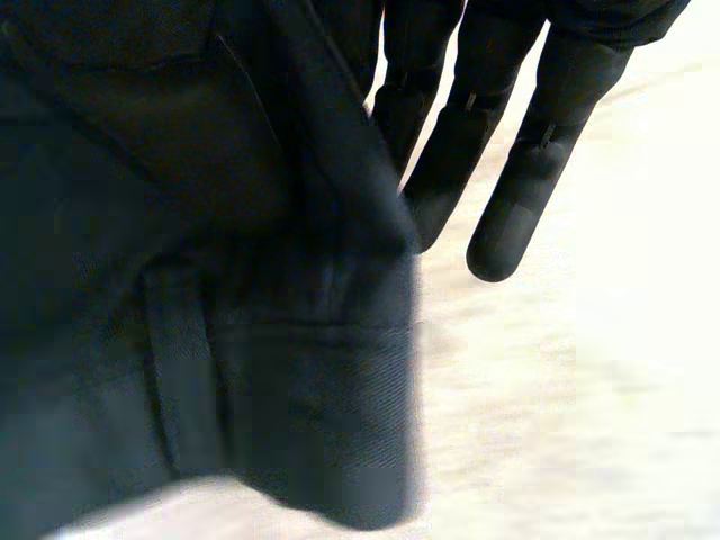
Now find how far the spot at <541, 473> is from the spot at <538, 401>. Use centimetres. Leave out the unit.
5.6
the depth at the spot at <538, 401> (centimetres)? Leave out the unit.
31.7
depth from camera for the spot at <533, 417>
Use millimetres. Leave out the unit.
319
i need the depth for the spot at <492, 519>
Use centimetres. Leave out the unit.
33.4
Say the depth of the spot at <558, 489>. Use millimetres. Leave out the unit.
324
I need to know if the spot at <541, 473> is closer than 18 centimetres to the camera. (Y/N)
N
